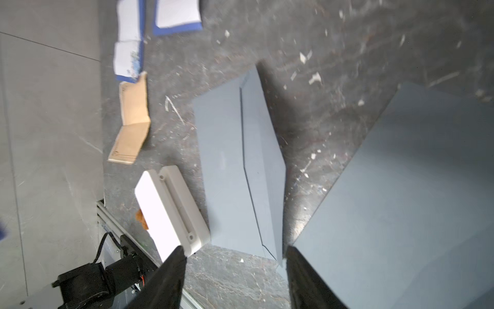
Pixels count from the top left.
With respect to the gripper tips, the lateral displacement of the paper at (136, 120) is 9.1 inches to the left.
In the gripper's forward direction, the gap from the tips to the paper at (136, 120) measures 12.4 inches.
